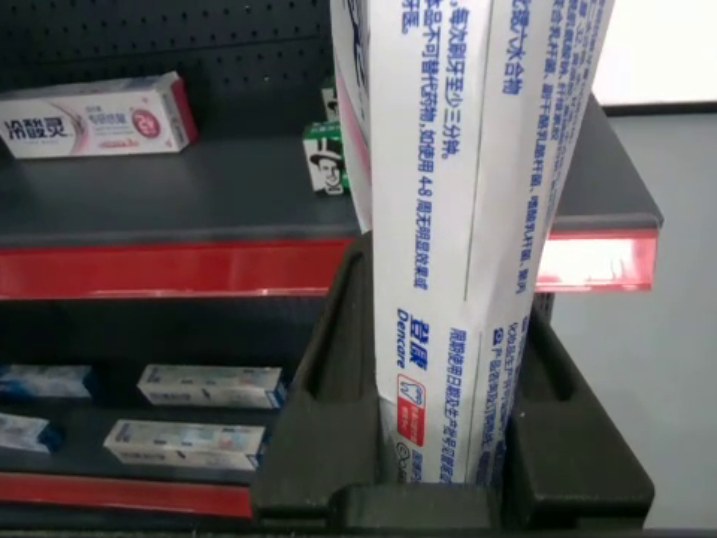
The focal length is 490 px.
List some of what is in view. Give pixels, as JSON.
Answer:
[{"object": "upright white blue-printed toothpaste box", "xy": [474, 178]}]

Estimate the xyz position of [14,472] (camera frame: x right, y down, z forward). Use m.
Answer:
(-0.508, 0.303, 0.754)

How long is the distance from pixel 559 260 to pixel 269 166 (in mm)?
263

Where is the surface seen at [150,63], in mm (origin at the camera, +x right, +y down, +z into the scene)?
(-250, -248, 603)

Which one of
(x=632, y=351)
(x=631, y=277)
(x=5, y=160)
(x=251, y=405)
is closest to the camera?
(x=631, y=277)

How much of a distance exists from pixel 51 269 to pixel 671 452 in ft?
3.97

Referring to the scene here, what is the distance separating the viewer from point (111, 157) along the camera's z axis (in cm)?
51.9

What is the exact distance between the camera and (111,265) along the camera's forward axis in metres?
0.40

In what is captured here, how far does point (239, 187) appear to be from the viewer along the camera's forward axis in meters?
0.42

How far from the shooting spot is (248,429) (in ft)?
2.22

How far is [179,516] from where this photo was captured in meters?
0.72

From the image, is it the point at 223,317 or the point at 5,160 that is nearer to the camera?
the point at 5,160

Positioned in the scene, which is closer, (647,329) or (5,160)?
(5,160)

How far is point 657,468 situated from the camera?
40.45 inches

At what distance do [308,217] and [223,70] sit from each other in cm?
32.3

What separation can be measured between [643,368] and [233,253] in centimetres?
117.2

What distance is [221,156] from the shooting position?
47.9cm

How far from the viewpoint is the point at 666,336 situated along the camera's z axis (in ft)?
4.00
